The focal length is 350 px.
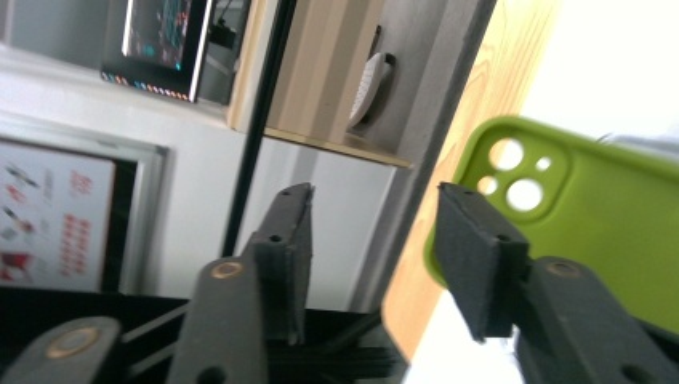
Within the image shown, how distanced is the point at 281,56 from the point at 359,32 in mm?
490

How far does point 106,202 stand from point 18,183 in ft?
0.736

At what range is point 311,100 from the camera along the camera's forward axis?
1262 millimetres

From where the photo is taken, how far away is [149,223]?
3.852ft

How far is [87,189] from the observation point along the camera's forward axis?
1.070 meters

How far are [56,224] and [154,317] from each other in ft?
1.389

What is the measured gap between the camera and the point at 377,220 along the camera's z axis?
150.8cm

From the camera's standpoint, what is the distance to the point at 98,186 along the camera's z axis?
1.079m

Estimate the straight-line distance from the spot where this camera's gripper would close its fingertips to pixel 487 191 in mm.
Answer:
64

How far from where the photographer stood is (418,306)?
1.153ft

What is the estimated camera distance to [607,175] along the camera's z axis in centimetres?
12.5

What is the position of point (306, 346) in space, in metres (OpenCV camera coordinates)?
(-0.126, 0.568, 1.274)

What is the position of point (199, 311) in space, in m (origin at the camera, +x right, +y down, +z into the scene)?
(-0.023, 0.020, 0.057)

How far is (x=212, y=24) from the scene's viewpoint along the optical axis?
1.432m

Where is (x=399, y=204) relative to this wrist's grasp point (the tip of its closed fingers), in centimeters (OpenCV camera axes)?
(24.1, 4.3, 136.9)

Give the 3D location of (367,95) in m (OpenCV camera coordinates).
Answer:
(0.137, -0.497, 1.779)

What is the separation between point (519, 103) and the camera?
281mm

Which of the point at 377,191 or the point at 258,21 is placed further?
the point at 377,191

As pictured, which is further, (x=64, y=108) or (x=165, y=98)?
(x=165, y=98)

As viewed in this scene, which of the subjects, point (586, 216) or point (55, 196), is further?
point (55, 196)

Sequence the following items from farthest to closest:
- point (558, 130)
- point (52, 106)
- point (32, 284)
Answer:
point (32, 284) → point (52, 106) → point (558, 130)

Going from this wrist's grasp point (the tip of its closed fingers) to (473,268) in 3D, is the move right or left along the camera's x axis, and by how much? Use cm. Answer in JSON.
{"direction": "right", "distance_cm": 2.1}

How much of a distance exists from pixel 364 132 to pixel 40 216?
1449 millimetres

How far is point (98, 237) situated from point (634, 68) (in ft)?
4.447

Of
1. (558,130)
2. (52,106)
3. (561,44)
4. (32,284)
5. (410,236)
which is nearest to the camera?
(558,130)

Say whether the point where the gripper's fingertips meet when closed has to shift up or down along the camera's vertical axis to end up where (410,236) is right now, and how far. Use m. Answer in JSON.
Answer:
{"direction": "down", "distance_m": 0.041}

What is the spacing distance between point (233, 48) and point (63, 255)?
974 millimetres
